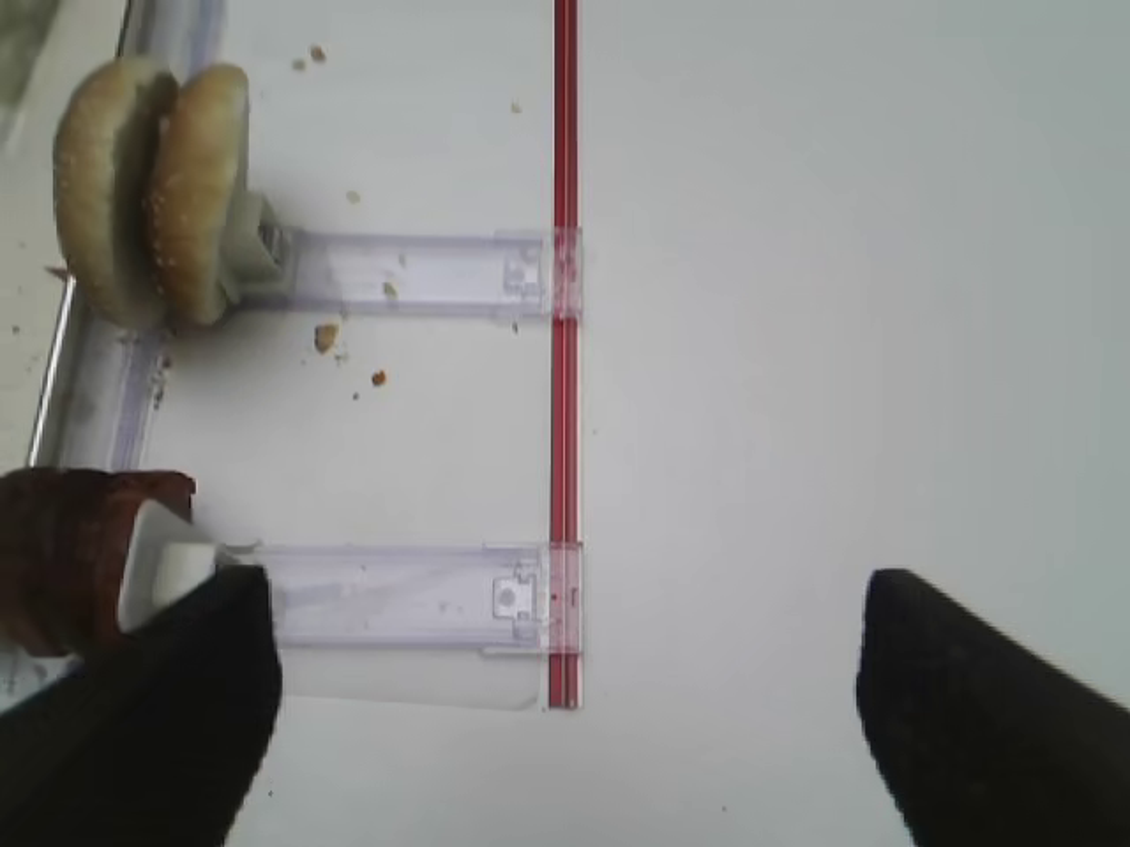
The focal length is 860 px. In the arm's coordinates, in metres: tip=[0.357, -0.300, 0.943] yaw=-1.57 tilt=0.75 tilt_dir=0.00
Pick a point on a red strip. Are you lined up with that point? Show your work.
Red strip: at (562, 494)
Going straight down, the gripper lands at: (563, 696)
Offset right in the image ≈ -0.001 m
Offset up in the image ≈ 0.072 m
Image right, in the arm's axes = (cos(yaw), sin(yaw)) = (cos(-1.57), sin(-1.57)) = (0.001, -1.000)
Image up, in the arm's axes = (-sin(yaw), cos(yaw)) = (1.000, 0.001)
Move = offset right · image right + offset up · image up = -0.001 · (0.001, -1.000) + 0.072 · (1.000, 0.001) = (0.072, 0.001) m
New position = tip + move = (0.357, -0.300) + (0.072, 0.001) = (0.429, -0.299) m
Length of the move = √(0.072² + 0.001²) = 0.072 m
Lined up (within 0.02 m)? 0.072 ≥ 0.02, so no
